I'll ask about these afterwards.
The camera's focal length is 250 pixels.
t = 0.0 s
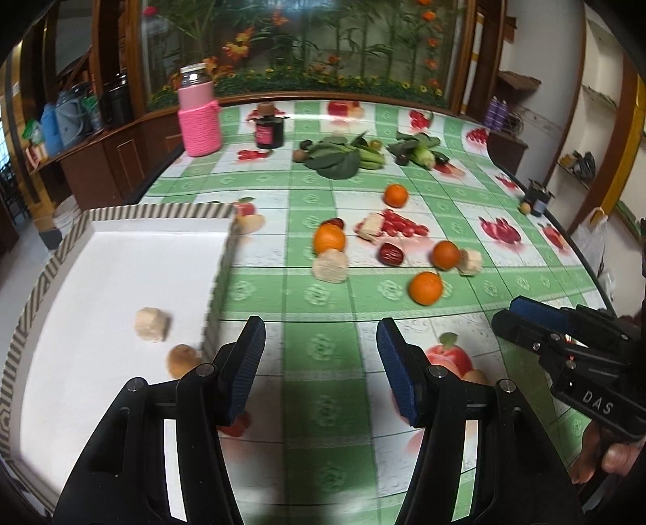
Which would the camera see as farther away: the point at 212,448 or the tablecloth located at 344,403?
The tablecloth located at 344,403.

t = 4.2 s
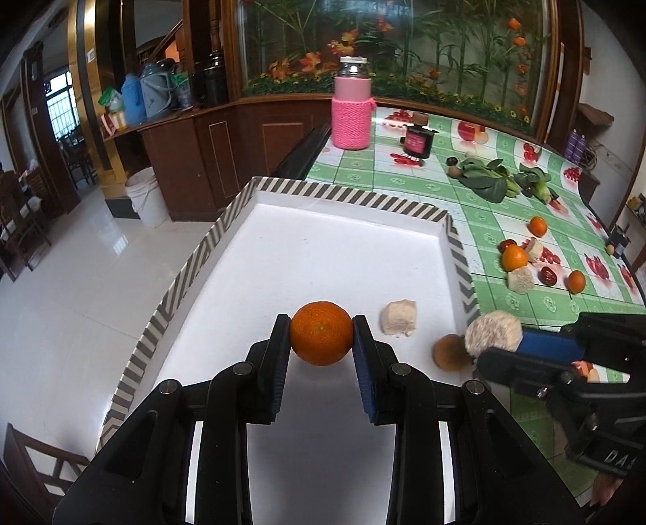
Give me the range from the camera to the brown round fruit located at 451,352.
15.1 centimetres.

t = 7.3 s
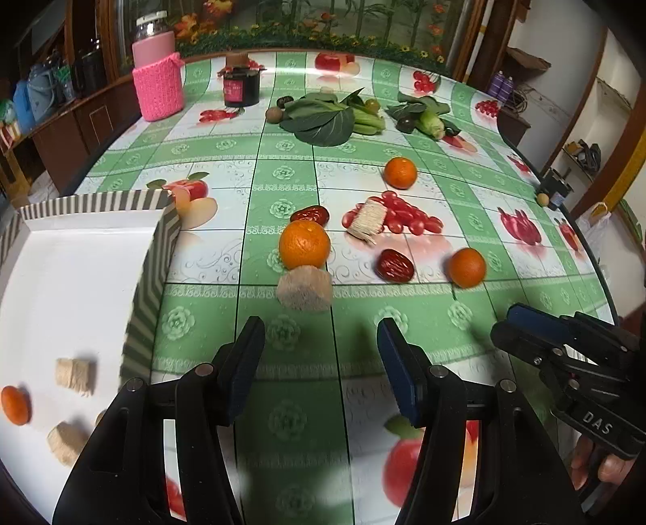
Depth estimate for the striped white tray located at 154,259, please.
12.6 centimetres.

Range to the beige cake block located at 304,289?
13.1 centimetres.

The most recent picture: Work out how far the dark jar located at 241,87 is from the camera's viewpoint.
28.4 centimetres.

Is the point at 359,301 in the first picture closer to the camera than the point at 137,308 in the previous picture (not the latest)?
Yes.

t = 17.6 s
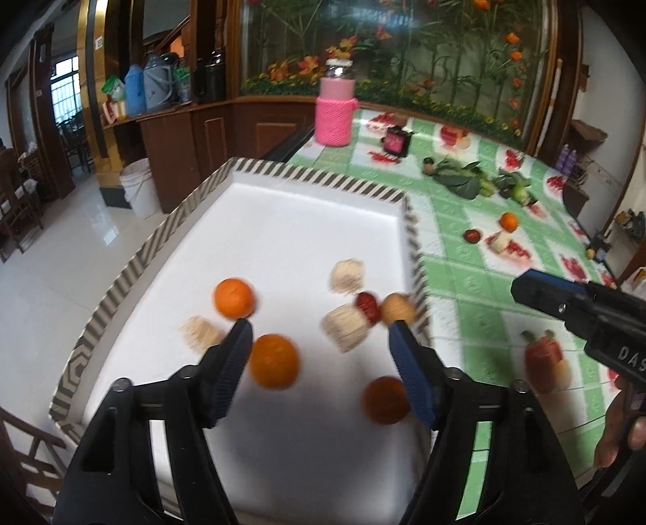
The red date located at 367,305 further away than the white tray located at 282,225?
No.

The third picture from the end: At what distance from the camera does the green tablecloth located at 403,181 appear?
36.0 centimetres.

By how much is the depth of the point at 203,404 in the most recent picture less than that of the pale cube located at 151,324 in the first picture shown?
9.2 centimetres.

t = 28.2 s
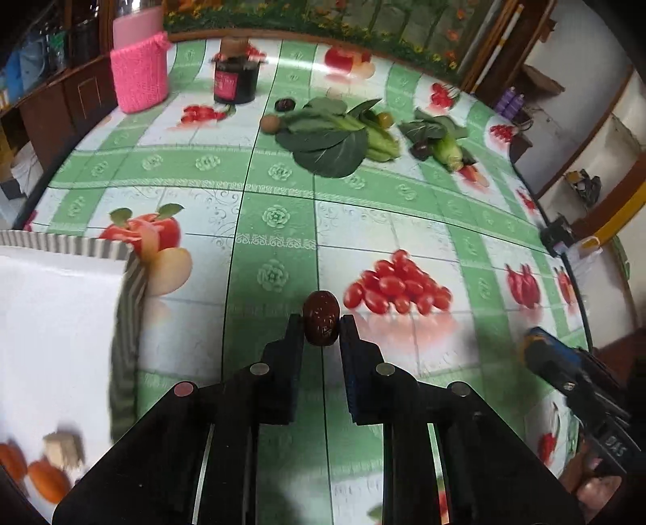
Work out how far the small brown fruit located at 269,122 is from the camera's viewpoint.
22.2 centimetres.

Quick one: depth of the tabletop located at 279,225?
18.0 centimetres.

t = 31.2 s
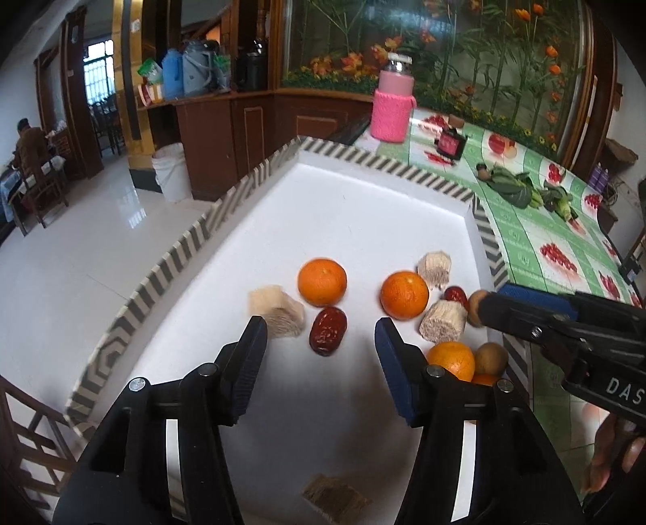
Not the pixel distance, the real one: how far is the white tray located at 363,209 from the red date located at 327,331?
14.7 centimetres.

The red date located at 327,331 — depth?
13.1 centimetres.

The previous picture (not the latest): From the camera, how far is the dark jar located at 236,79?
22.5 centimetres.

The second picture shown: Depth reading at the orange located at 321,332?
10.4 centimetres.

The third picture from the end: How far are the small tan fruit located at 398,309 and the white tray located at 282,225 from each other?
14.6 centimetres.

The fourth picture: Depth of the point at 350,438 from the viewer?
12.4 centimetres.

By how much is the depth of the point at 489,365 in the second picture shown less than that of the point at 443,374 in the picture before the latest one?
6.3 centimetres.

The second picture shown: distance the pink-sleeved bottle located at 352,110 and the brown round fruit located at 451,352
41.1 centimetres.

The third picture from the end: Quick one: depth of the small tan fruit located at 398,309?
17.3 centimetres.

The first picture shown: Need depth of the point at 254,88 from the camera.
99.9 centimetres.

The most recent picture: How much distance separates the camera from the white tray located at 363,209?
24.0 centimetres.

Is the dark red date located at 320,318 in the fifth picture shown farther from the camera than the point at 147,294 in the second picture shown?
No.

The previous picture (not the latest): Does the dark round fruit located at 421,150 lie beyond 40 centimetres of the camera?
No.

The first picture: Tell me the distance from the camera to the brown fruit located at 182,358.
14.1 centimetres.

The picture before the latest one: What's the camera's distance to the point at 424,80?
34.4 centimetres.

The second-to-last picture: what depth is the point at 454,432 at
5.0 centimetres.

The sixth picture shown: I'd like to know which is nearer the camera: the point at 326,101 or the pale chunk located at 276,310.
The pale chunk located at 276,310.

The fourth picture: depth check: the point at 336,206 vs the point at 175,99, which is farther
The point at 175,99.

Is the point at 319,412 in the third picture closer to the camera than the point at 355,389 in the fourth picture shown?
Yes.

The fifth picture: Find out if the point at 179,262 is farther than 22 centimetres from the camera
No.

